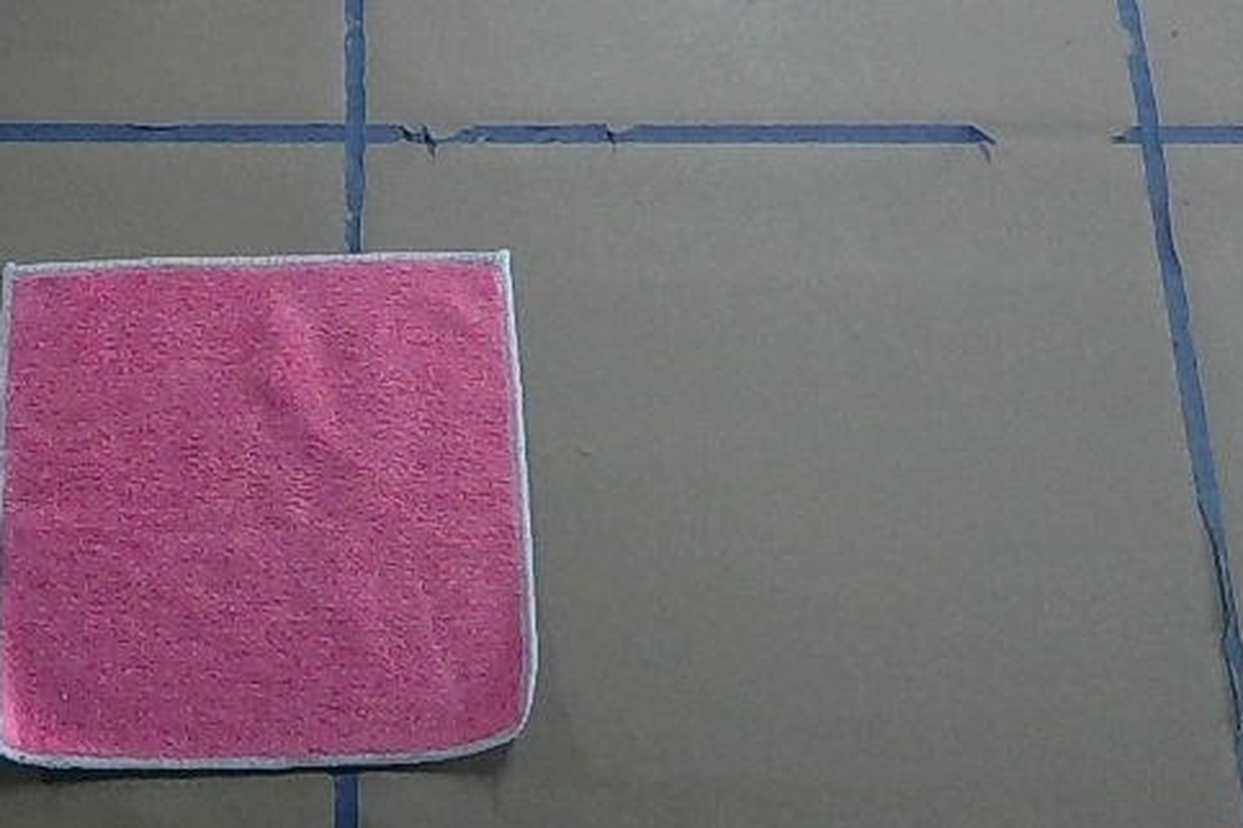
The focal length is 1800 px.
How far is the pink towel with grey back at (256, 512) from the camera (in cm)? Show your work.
True span ≈ 23.9 cm
Opposite edges: (249, 258), (262, 765)
Span in the image = √((262 − 249)² + (765 − 258)²) = 507 px
Depth = focal length × true span / span in the image = 1800 × 23.9 / 507 = 84.9 cm
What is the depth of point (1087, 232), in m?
0.89
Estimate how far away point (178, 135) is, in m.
0.90
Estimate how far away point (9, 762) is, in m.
0.79
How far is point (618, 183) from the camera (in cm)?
89.1
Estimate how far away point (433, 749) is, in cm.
78.8
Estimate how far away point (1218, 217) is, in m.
0.89
